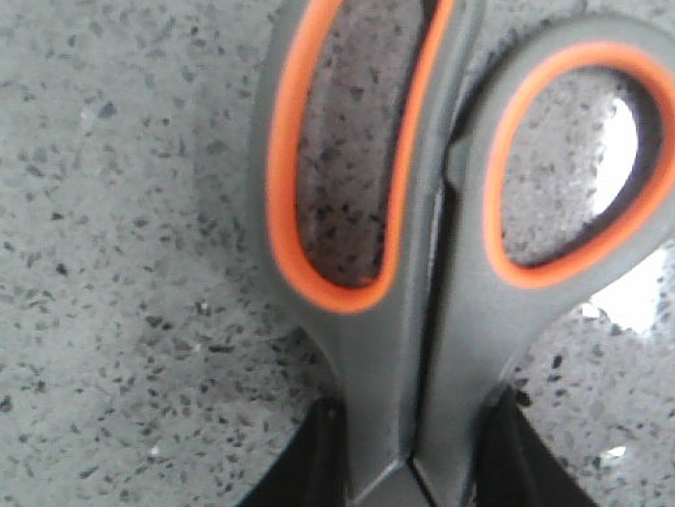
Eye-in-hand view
(1) Does the orange-lined handle at (623, 57) measure less than 0.07 m from side to side?
Solution: yes
(2) Figure out the length of the orange-lined handle at (623, 57). Use metres. Number only.
Solution: 0.044
(3) what depth is the scissors at
Use metres. Number only.
Solution: 0.115
